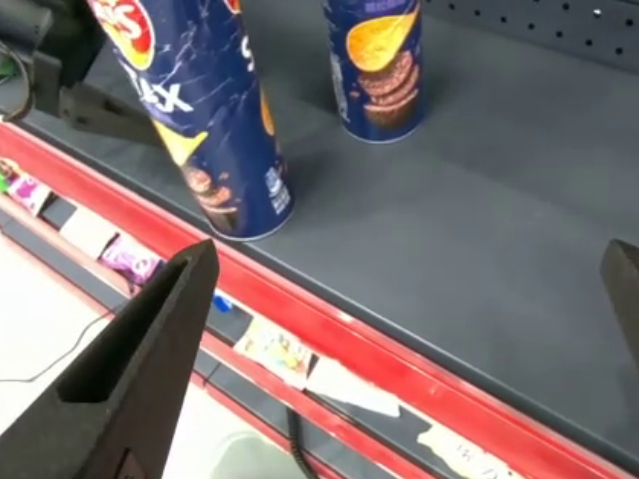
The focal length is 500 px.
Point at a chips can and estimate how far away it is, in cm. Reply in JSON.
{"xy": [179, 38], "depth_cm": 20.3}
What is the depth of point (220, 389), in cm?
118.2
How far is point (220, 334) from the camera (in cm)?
77.2
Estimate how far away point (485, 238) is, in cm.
32.8
